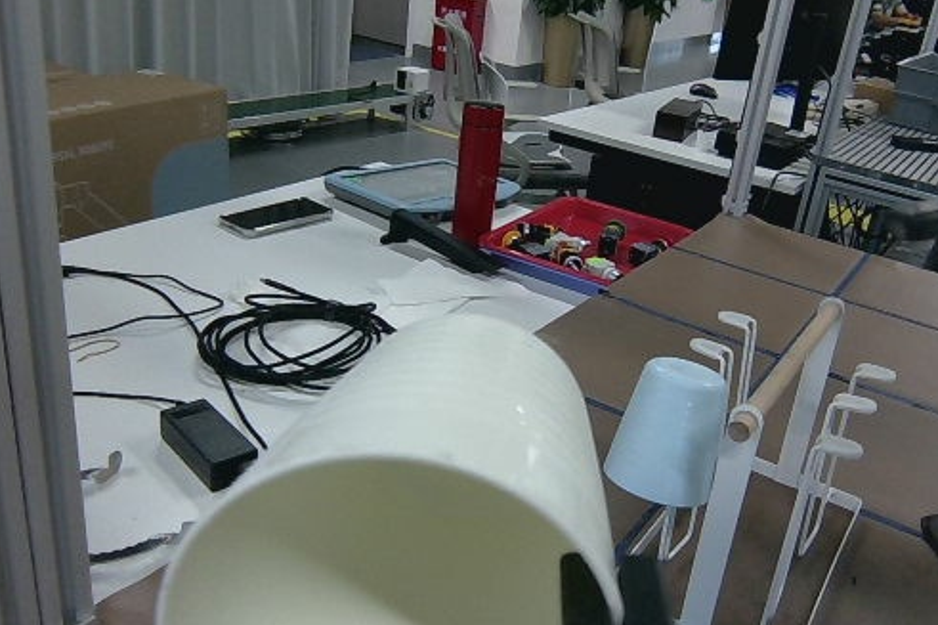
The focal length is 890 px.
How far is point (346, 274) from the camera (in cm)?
123.8
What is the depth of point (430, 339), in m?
0.201
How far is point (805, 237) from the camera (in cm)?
141.9
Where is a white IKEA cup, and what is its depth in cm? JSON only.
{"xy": [386, 551], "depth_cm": 20.2}
